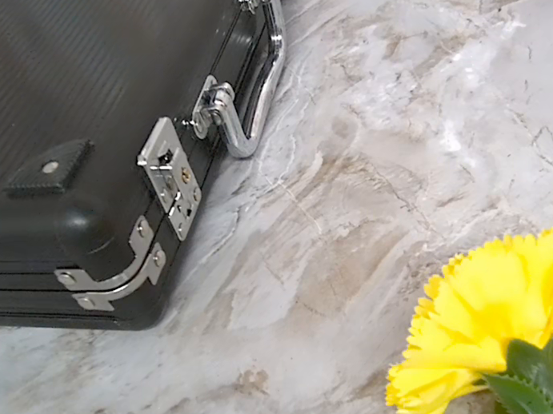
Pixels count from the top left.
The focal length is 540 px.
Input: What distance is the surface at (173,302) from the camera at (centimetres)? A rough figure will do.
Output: 24 cm
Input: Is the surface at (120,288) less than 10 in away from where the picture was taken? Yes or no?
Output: yes
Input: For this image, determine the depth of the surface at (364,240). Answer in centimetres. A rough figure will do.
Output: 23 cm
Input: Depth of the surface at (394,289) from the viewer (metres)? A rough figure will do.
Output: 0.21 m
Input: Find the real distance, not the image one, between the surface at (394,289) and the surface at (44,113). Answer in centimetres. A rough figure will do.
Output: 16 cm
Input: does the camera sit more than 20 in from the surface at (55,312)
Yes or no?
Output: no
